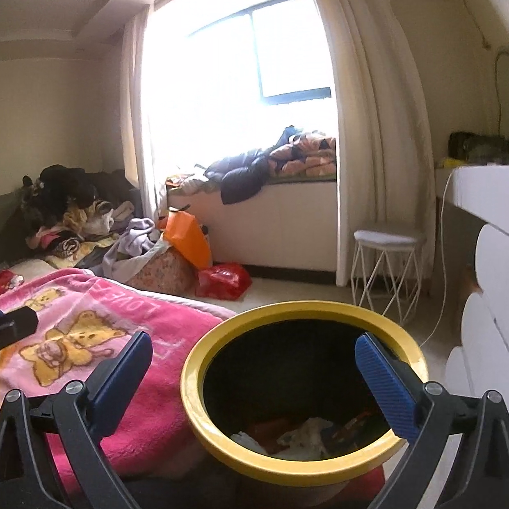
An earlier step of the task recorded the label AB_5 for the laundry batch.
Question: Need to know how long the orange bag at [186, 238] is before moving on. Report lengths in metres. A rough figure will do. Use a full sentence.
Answer: The longest visible dimension of the orange bag at [186, 238] is 0.4m.

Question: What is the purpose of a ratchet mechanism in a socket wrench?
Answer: It allows the wrench to turn a fastener in one direction while swinging back freely in the other.

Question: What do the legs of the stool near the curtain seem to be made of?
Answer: The legs of the stool seem to be made of thin metal rods.

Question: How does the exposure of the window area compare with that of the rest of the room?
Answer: The window area is overexposed and much brighter than the rest of the room.

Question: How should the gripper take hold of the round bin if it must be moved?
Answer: Grip the rim firmly and keep it upright.

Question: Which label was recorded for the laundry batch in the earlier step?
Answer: The label AB_5.

